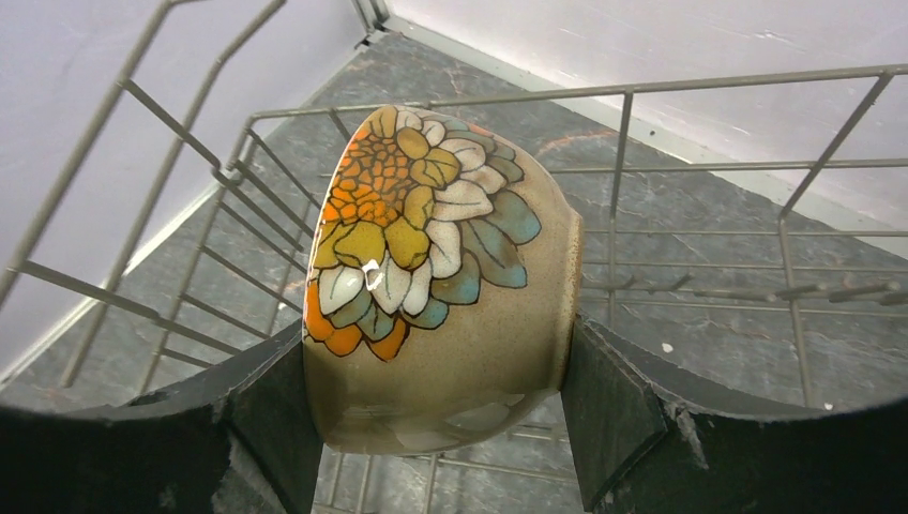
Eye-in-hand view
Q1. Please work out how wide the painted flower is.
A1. Approximately 2.0 inches

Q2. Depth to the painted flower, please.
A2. Approximately 4.3 inches

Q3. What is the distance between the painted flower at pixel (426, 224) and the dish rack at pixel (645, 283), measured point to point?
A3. Approximately 11.4 inches

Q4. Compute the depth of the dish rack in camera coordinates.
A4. Approximately 13.9 inches

